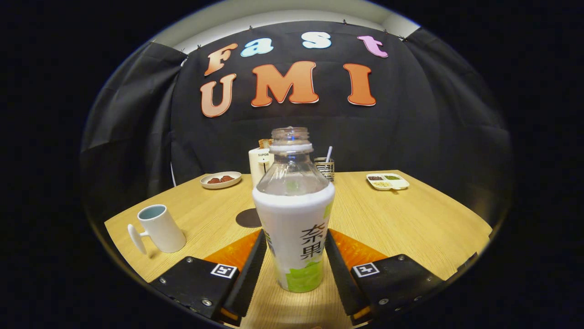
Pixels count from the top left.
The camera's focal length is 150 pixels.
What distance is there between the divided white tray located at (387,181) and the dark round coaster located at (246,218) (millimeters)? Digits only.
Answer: 470
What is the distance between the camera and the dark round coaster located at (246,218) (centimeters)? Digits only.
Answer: 32.3
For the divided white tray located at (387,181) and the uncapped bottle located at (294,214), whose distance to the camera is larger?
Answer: divided white tray
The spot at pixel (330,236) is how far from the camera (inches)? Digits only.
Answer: 5.1
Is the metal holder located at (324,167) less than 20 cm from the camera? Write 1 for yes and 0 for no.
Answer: 0
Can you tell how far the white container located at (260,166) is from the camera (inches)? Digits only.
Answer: 17.8
